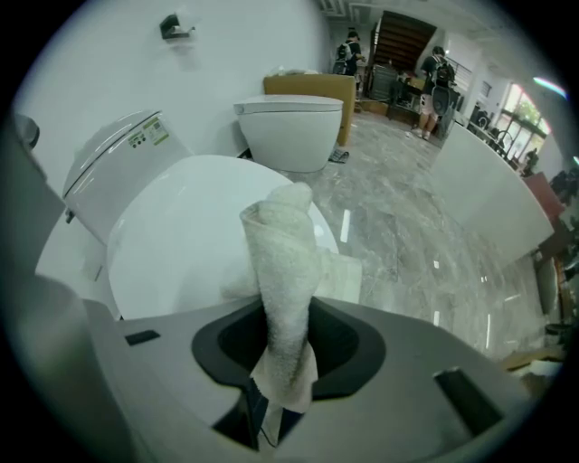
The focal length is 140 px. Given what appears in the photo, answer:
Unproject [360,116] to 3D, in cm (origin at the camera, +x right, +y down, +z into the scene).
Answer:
(142.9, -225.0, 212.2)

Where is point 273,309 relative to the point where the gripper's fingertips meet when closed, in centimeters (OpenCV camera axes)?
(-0.4, 0.3, -2.2)

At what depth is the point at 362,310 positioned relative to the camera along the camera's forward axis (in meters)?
0.067

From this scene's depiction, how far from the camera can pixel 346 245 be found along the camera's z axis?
0.633 m

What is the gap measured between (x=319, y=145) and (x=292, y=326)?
3.090 feet

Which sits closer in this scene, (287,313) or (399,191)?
(287,313)

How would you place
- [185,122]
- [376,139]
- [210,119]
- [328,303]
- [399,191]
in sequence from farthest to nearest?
[376,139] → [399,191] → [210,119] → [185,122] → [328,303]

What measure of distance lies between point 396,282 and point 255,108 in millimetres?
1213

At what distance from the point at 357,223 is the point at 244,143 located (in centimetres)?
111.6

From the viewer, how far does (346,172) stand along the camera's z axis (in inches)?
38.38

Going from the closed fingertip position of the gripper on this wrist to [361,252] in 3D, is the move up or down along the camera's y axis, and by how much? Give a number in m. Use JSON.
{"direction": "down", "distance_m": 0.070}

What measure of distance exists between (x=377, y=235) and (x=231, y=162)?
72.8cm

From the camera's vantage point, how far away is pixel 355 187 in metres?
0.866

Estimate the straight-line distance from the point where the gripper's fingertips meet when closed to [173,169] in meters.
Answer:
0.381

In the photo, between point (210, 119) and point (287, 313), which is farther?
point (210, 119)

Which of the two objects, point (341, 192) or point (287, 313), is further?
point (341, 192)

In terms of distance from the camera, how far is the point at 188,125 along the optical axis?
57.2 centimetres

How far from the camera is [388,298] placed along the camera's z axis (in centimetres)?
47.0

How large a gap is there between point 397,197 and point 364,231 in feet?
1.458

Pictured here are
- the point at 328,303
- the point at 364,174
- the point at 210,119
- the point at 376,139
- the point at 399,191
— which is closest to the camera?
the point at 328,303

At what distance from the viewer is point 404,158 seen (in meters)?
1.130

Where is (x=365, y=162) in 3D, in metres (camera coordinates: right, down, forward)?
(0.678, -0.579, 1.058)

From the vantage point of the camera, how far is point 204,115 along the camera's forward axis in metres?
0.634

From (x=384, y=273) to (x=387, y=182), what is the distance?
0.742 metres

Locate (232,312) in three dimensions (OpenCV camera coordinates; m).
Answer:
(-0.033, 0.050, 0.069)

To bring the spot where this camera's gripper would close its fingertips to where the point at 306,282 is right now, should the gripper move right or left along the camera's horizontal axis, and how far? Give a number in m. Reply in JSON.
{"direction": "right", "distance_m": 0.018}

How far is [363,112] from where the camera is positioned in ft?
7.804
